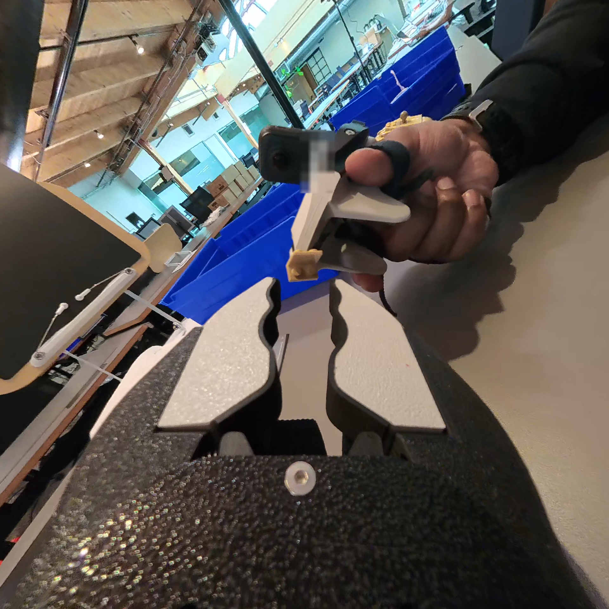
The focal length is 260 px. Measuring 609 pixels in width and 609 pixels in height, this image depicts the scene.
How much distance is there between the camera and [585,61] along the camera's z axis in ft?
0.682

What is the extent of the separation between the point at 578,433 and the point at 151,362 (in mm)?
518

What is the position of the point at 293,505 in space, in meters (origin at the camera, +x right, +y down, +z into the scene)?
(-0.002, 0.036, 0.045)

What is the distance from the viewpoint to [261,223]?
1.675 feet

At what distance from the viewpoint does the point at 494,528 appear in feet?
0.141

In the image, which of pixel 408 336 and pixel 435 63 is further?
pixel 435 63

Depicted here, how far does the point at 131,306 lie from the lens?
6.735 ft

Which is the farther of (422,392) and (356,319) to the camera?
(356,319)

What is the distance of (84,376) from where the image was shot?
1.578m

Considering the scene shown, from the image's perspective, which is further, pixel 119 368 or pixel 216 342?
pixel 119 368

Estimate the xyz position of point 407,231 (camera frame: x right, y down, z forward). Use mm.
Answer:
(73, -52, 181)

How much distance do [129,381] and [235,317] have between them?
0.442 metres

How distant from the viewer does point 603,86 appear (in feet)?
0.720

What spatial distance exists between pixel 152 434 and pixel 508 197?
0.331m

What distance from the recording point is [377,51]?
462.2 cm

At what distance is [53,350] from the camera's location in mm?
410

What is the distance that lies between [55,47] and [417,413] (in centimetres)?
519.8
